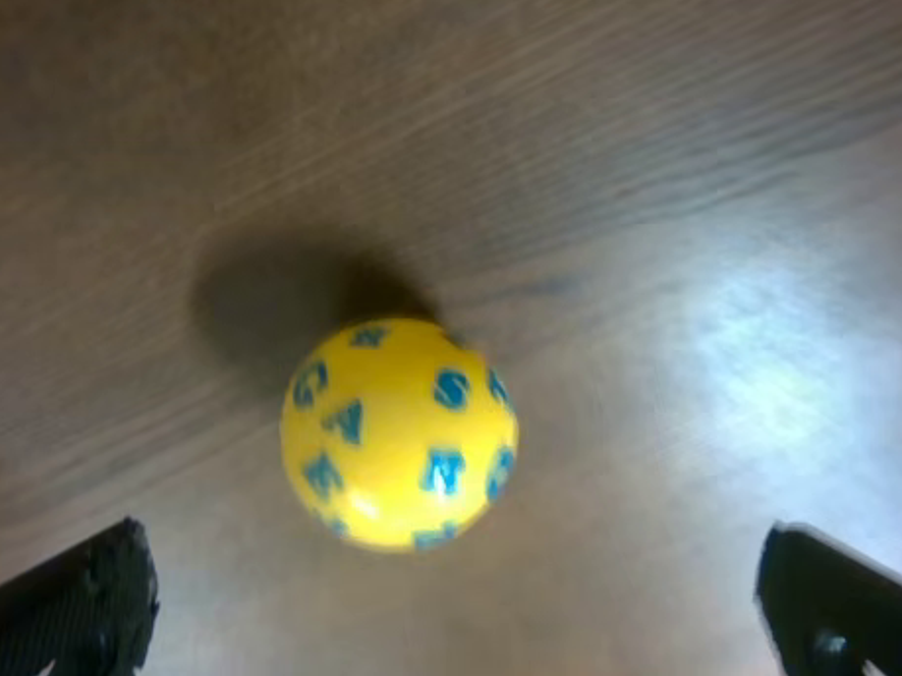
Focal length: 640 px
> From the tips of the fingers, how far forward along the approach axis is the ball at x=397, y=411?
0.058 m
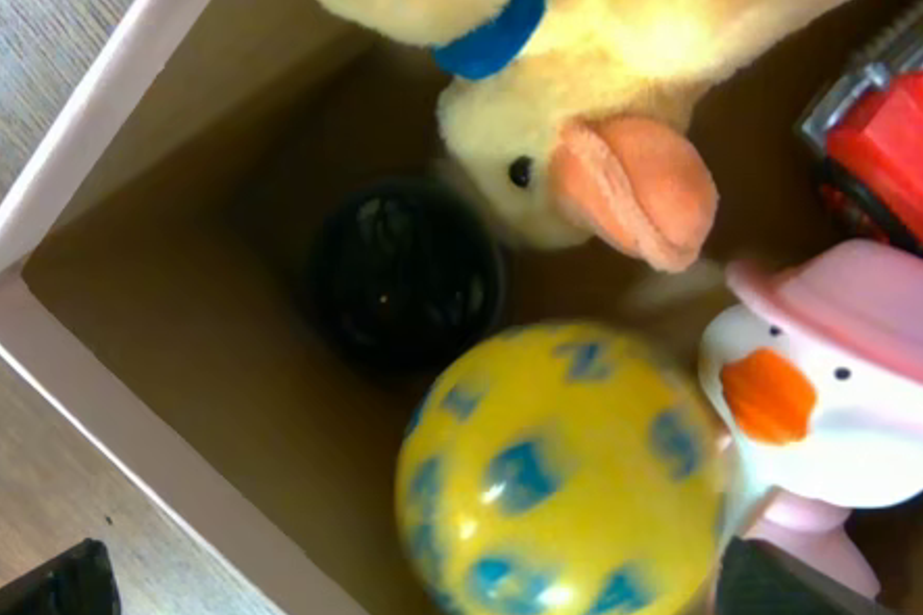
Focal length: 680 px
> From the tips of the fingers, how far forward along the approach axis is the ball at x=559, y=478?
0.028 m
